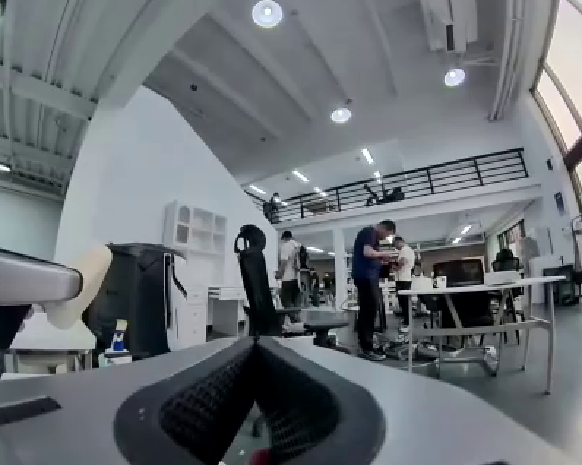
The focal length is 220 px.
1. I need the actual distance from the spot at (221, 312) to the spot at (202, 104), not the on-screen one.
596 centimetres
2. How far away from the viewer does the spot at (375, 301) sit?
229 centimetres
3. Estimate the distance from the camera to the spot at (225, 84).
532 centimetres
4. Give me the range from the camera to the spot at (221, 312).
324 centimetres
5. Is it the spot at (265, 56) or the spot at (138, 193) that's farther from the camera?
the spot at (265, 56)
